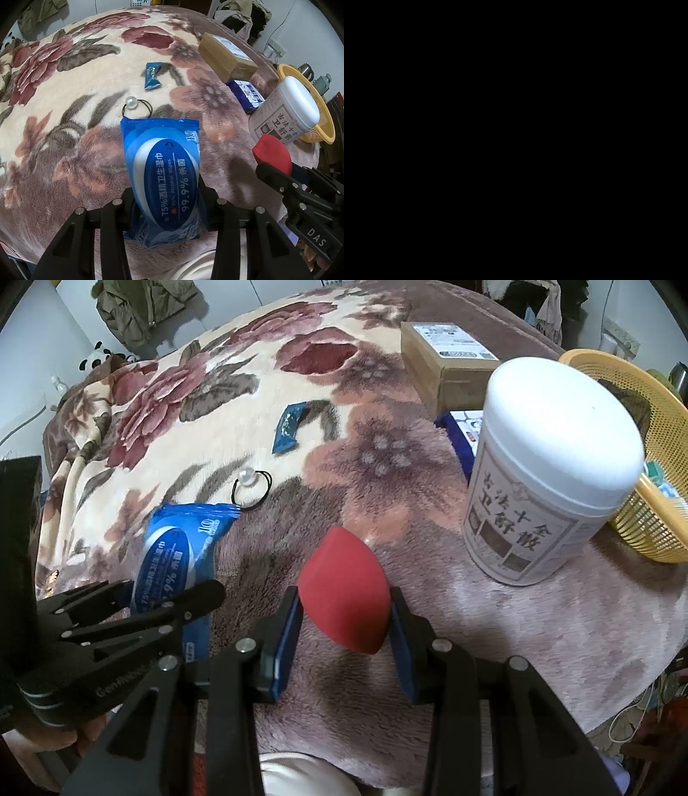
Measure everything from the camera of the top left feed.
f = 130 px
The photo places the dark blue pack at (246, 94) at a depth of 26.0 centimetres.
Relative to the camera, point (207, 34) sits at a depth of 28.6 centimetres.
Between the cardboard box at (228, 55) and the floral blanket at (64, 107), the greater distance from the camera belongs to the cardboard box.
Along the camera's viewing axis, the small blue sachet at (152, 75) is 24.7 centimetres out.
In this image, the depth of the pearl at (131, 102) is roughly 22.6 centimetres.
